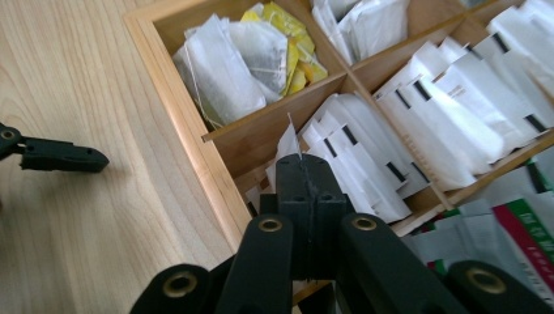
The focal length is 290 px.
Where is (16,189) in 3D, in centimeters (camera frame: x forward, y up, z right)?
(18.5, -2.1, -17.1)

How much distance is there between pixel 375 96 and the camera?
157 millimetres

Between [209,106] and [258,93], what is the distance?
0.026 meters

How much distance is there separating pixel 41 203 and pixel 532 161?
10.49 inches

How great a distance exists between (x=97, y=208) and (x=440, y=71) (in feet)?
0.697

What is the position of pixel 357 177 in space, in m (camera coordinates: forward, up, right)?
(0.127, -0.009, 0.036)

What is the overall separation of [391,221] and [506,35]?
0.371 feet

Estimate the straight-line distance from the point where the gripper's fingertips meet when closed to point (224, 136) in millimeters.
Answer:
35

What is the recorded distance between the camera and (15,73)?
0.213m

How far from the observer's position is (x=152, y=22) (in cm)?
13.6

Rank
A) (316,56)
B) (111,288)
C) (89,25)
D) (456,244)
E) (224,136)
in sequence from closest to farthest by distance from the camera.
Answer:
(456,244), (224,136), (316,56), (111,288), (89,25)

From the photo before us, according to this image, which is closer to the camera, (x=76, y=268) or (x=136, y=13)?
(x=136, y=13)

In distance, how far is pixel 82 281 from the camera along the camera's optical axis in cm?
16.8

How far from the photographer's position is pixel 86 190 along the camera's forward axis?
185 mm

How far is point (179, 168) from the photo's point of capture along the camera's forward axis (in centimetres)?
19.0

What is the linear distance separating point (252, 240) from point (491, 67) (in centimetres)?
14.0

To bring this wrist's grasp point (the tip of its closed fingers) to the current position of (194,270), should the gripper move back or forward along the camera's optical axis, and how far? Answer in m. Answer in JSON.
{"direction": "back", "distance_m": 0.055}

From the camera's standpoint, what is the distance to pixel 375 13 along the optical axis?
0.497ft

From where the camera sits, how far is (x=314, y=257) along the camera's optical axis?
0.263 feet

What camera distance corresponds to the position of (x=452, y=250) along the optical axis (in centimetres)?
9.4

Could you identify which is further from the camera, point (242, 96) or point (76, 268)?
point (76, 268)

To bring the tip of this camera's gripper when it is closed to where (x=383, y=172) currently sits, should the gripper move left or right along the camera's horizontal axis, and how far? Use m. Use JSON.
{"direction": "right", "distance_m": 0.038}

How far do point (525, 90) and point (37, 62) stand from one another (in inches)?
12.29

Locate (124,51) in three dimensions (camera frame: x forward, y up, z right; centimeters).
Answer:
(22.0, 8.2, -11.8)

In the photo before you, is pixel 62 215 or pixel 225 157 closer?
pixel 225 157

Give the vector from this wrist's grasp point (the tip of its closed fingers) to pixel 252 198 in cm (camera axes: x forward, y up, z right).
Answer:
(6.5, -1.9, -2.4)

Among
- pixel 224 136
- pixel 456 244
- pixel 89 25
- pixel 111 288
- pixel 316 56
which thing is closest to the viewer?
pixel 456 244
